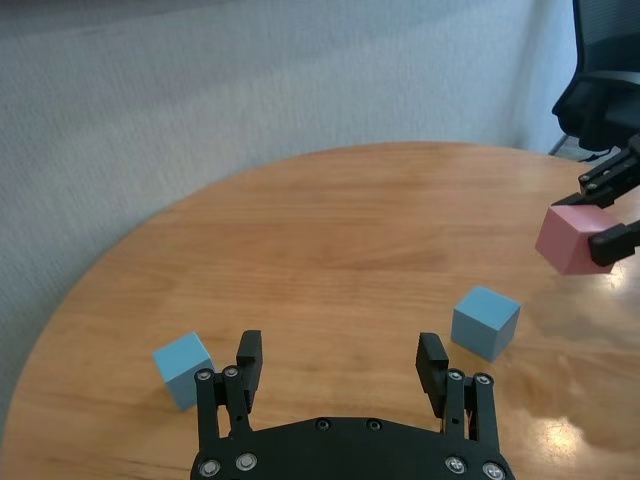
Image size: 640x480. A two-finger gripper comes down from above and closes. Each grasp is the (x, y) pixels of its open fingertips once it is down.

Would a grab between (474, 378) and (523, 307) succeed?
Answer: Yes

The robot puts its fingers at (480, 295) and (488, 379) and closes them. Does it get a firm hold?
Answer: Yes

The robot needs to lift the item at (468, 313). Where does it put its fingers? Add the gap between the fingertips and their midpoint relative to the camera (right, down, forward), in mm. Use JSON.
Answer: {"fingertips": [[441, 309], [541, 345]], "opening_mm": 66, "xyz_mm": [117, 56, 264]}

